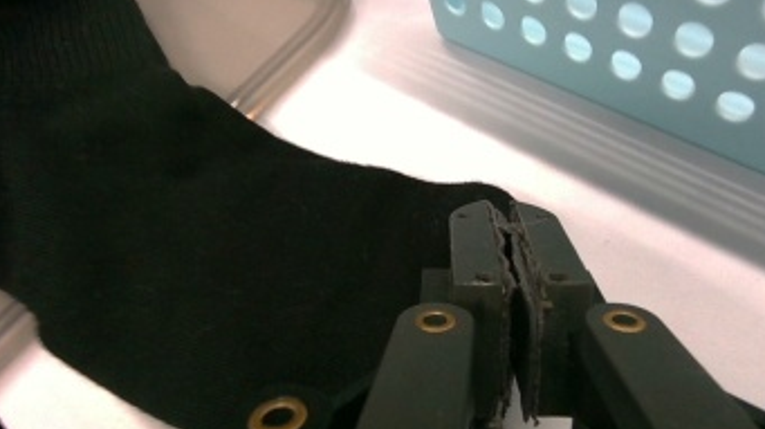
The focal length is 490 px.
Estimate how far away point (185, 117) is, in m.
0.169
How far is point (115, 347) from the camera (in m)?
0.133
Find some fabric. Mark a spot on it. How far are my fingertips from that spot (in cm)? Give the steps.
Where the fingertips would meet: pixel (494, 239), depth ≈ 11.2 cm
Fabric: pixel (212, 257), depth ≈ 14.2 cm
Ahead = object depth - fingertip depth = 14.2 - 11.2 = 3.0 cm
Right of the fingertips ≈ -8.0 cm
Down from the fingertips ≈ 0.7 cm
Total distance = √(ahead² + right² + down²) = √(3.0² + (-8.0)² + 0.7²) = 8.6 cm
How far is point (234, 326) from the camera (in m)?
0.130
